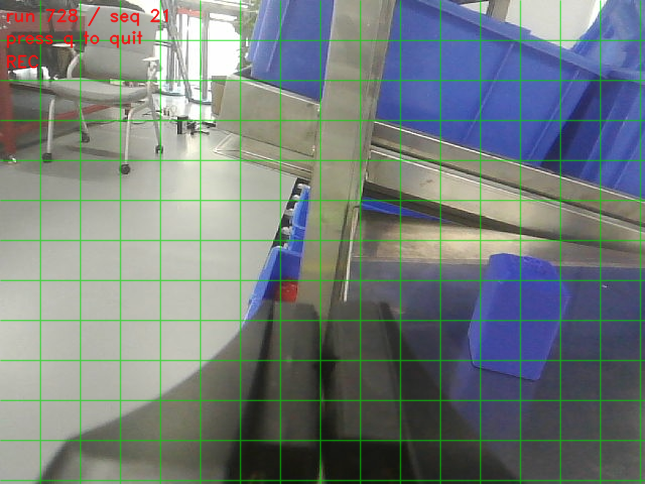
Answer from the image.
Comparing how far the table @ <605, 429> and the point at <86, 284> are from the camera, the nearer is the table @ <605, 429>.
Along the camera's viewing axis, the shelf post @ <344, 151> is 577 mm out.
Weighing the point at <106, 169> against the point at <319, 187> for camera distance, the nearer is the point at <319, 187>.
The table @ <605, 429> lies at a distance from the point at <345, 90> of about 395 mm.
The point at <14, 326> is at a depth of 1468 mm.
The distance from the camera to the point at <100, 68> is 2915 mm.
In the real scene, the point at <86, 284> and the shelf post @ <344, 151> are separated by 1418 mm, point to point.
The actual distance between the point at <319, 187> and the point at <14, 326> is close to 1285 mm.
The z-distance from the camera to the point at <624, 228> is 607 mm.
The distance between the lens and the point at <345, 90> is 552 mm.
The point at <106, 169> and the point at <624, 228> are 2652 mm apart.
